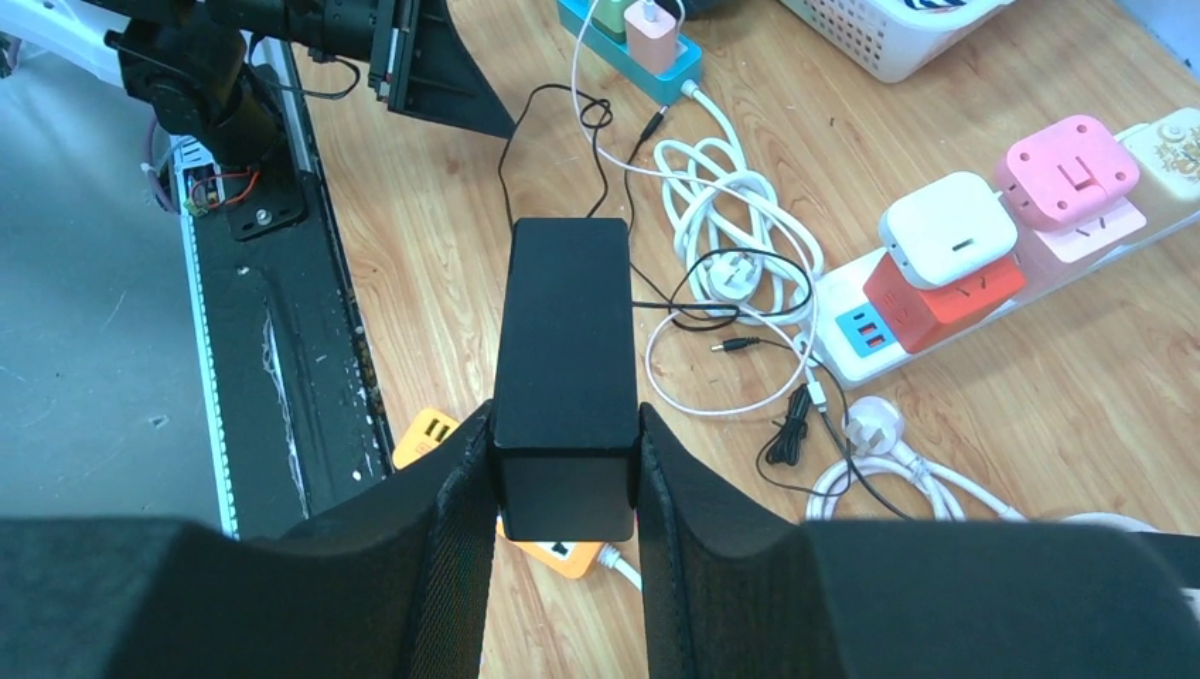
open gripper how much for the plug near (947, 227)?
6.8 cm

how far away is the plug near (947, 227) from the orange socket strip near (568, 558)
30.6 cm

